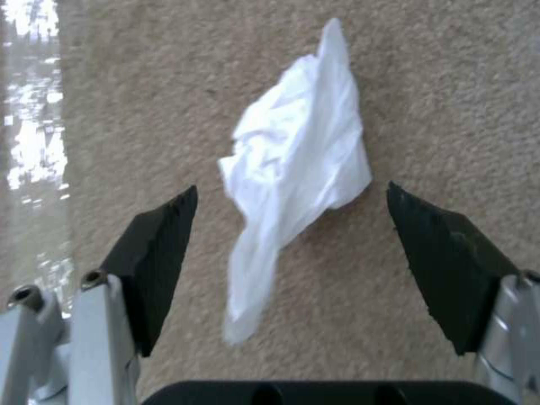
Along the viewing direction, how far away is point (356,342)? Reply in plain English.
Roughly 5.3 inches.
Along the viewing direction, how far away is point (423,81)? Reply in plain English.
5.8 inches from the camera.
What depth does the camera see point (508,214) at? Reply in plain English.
Depth: 5.3 inches.
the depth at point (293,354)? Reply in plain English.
It's roughly 5.6 inches from the lens.
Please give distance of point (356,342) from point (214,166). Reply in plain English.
Approximately 4.1 inches.
